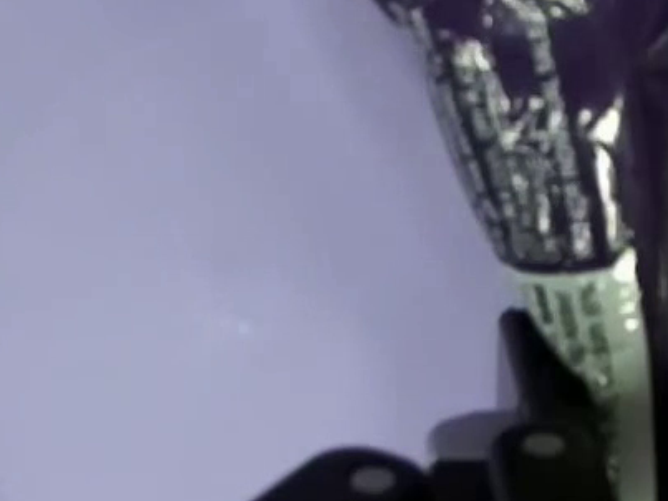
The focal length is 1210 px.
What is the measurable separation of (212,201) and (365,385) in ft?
0.130

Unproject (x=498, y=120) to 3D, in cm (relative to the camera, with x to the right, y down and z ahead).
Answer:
(1.9, -1.5, 13.8)

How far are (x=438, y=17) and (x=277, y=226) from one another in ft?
0.219

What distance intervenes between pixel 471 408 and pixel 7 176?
8.5cm

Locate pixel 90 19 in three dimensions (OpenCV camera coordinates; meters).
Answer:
(-0.038, -0.036, 0.189)

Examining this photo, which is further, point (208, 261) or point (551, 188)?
point (208, 261)

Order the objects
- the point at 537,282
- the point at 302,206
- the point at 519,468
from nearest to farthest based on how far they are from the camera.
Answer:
the point at 519,468 → the point at 537,282 → the point at 302,206

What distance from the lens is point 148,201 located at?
0.197 metres

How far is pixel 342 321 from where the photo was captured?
0.651 feet

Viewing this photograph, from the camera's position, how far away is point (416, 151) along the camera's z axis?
18.8 centimetres

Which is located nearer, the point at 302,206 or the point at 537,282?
the point at 537,282

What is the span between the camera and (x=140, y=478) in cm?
21.3

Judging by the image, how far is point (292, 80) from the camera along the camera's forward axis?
18.7 centimetres

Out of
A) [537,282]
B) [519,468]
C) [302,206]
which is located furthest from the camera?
[302,206]

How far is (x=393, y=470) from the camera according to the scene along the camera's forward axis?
0.402ft

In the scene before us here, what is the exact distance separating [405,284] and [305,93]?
1.36 inches

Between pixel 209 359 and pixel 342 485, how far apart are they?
87mm

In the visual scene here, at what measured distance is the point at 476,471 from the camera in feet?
0.421

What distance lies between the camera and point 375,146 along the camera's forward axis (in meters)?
0.189

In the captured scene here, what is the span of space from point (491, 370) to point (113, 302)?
64 millimetres

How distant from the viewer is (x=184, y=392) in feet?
0.678

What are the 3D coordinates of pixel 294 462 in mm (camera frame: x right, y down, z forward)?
(-7, 36, 208)
